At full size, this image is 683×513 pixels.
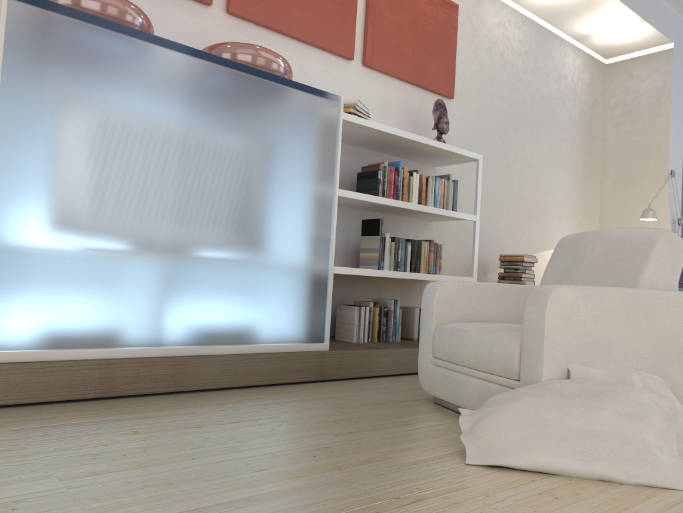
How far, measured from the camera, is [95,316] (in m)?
2.41

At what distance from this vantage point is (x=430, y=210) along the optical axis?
408 cm

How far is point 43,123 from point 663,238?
252 cm

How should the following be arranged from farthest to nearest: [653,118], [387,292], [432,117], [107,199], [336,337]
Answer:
[653,118] → [432,117] → [387,292] → [336,337] → [107,199]

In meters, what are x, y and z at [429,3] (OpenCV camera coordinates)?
(0.70, -2.00, 4.69)

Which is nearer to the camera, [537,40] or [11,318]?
[11,318]

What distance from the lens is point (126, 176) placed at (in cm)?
249

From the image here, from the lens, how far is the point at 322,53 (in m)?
4.04

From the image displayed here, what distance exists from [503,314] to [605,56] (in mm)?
4978

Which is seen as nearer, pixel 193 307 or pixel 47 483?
pixel 47 483

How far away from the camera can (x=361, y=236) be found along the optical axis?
4000mm

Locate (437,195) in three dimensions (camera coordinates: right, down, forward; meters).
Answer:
(0.69, -0.43, 4.21)

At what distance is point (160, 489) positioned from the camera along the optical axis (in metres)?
1.46

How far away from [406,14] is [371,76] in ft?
2.04

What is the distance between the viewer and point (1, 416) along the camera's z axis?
6.75 ft

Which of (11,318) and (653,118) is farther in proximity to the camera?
(653,118)

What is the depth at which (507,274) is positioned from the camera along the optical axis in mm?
4959

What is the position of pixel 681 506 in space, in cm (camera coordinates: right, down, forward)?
(90, 66, 156)

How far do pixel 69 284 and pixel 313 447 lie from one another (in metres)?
1.19

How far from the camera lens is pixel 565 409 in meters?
1.87

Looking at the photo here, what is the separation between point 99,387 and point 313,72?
8.22 feet

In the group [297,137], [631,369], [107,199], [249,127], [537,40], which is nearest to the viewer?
[631,369]

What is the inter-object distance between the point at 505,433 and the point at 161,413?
4.14ft
